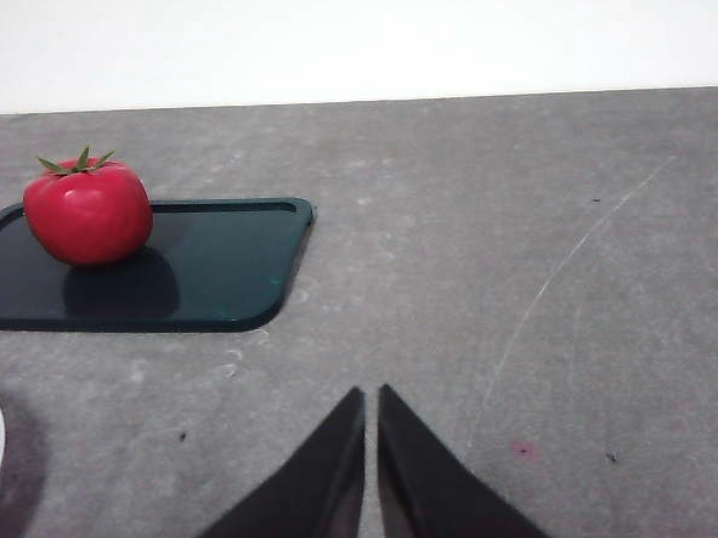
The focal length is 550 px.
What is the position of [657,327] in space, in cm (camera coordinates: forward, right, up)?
(30.5, 16.7, -3.3)

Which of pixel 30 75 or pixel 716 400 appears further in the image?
pixel 30 75

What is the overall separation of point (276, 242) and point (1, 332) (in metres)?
0.181

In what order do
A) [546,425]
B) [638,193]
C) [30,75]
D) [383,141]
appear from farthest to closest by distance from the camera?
1. [30,75]
2. [383,141]
3. [638,193]
4. [546,425]

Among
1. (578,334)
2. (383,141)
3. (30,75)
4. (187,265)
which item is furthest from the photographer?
(30,75)

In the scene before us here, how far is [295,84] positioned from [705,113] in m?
0.469

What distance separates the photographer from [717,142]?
1.686ft

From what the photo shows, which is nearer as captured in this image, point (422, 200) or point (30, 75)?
point (422, 200)

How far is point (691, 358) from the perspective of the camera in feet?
0.930

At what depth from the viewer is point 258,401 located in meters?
0.281

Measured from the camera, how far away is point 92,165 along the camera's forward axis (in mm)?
384

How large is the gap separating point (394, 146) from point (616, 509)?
1.364ft

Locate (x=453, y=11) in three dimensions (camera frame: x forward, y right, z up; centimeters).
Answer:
(64.0, 11.0, 30.0)

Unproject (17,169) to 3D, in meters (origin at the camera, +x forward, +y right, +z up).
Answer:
(0.572, -0.350, 0.102)

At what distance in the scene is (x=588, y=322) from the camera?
313 mm

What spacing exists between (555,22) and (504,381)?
52.0cm

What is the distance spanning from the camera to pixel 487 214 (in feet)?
1.408

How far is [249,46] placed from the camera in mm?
678

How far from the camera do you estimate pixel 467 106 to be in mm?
655

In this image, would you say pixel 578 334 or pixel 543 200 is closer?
pixel 578 334

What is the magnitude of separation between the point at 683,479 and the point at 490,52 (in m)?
0.556

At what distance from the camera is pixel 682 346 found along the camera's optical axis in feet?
0.954

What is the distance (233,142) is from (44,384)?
360 millimetres
